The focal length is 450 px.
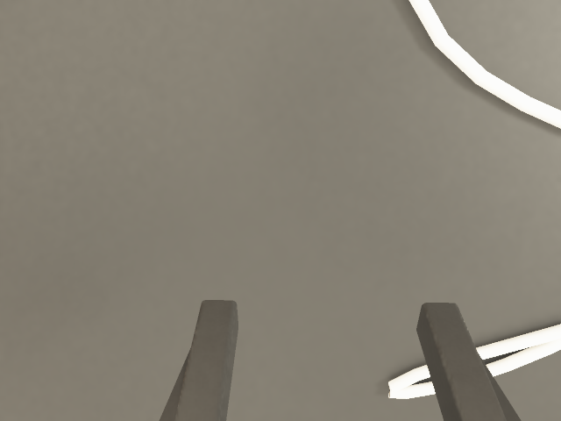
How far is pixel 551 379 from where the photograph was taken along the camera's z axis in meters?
0.23

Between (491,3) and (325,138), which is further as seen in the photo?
(325,138)

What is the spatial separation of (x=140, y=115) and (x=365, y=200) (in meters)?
0.12

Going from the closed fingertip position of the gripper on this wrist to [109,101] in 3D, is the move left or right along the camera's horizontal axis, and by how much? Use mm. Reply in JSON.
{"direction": "left", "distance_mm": 98}

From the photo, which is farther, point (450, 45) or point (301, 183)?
point (301, 183)

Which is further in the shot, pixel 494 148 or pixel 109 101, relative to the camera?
pixel 109 101

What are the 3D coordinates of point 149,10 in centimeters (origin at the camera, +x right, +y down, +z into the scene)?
(-6.0, -9.2, 20.9)

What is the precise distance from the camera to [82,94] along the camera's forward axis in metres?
0.23

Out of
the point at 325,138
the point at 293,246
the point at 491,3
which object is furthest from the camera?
the point at 293,246

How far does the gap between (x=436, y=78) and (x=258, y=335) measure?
161 mm

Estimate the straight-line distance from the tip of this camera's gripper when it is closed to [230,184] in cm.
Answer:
12.4

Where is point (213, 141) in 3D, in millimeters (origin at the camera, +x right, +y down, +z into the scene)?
(-33, -34, 223)

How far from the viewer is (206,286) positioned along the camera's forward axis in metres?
0.25

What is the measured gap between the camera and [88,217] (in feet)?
0.83

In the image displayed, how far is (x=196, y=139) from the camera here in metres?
0.23

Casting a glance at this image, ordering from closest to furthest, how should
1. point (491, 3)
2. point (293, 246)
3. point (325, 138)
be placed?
point (491, 3), point (325, 138), point (293, 246)

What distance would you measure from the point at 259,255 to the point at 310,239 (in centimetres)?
3.0

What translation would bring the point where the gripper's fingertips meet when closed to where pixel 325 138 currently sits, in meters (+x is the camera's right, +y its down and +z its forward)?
(0.009, -0.061, 0.093)

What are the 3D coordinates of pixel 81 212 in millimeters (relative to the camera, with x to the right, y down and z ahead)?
(-111, 1, 253)

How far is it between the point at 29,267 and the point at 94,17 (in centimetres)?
15.3

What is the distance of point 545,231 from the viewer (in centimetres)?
20.3

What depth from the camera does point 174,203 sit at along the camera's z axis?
9.40 inches

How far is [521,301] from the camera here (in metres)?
0.21

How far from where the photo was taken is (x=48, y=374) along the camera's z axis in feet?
0.99

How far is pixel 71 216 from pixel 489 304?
226 millimetres

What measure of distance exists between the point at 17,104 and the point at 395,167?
0.650ft
